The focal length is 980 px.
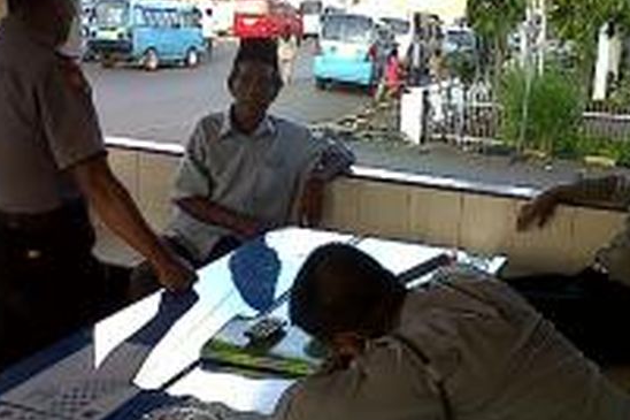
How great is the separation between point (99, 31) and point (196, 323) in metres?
11.8

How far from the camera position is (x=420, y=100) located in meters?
7.09

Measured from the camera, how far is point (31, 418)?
5.14ft

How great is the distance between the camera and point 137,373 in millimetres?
1786

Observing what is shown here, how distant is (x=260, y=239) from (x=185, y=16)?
418 inches

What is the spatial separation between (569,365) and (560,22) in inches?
198

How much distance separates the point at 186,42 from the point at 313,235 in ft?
34.9

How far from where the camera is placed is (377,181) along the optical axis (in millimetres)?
3699

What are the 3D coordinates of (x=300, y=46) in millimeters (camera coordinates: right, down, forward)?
(-137, -1561, 9366)

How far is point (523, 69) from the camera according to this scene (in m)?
6.18

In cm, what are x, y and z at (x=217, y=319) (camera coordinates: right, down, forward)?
(-21, 24, 214)

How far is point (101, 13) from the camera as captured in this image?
44.0 ft

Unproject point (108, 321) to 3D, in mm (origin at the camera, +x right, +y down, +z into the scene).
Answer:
(-438, 237, 2081)

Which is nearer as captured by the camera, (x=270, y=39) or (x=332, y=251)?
(x=332, y=251)

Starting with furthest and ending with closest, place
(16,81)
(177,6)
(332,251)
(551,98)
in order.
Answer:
(177,6) → (551,98) → (16,81) → (332,251)

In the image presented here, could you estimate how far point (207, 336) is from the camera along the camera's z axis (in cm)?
202

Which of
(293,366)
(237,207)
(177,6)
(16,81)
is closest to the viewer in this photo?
(293,366)

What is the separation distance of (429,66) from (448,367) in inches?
245

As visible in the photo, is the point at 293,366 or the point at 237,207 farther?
the point at 237,207

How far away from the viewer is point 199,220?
3.33 metres

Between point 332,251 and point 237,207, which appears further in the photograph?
point 237,207

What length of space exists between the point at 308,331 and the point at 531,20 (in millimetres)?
5135

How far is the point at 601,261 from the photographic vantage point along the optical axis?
3.07 m
